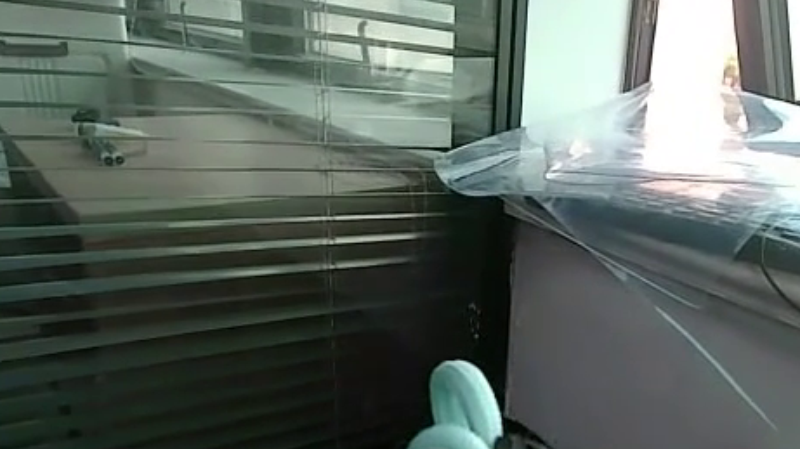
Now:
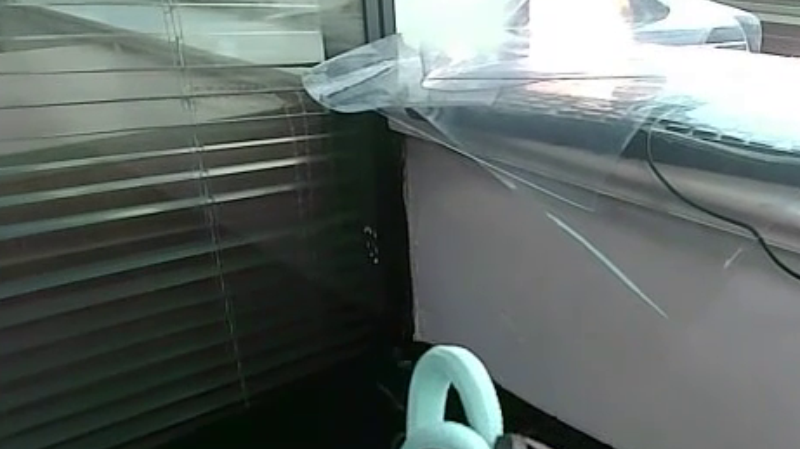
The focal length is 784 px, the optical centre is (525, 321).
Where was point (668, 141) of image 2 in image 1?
[782, 248]
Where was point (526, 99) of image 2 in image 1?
[642, 196]
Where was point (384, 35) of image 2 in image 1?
[510, 128]
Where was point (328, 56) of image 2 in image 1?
[457, 143]
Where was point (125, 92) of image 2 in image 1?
[271, 163]
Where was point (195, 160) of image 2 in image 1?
[324, 228]
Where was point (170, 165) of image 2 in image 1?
[300, 231]
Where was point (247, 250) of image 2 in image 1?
[357, 316]
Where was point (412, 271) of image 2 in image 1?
[508, 350]
